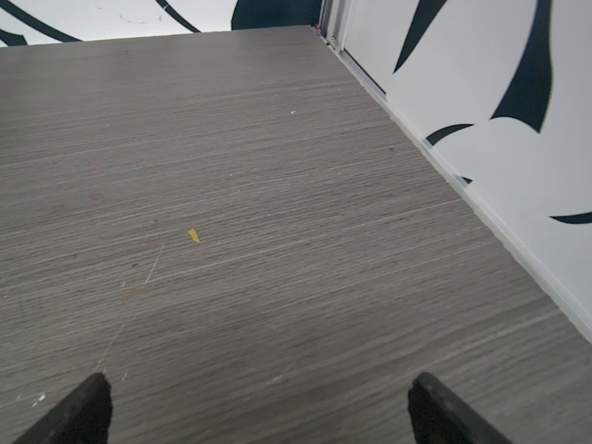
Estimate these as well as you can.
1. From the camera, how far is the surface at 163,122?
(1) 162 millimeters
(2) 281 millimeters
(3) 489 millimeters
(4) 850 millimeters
(2)
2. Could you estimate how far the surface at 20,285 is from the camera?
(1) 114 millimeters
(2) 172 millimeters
(2)
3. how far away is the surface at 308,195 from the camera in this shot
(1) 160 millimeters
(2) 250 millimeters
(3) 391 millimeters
(2)
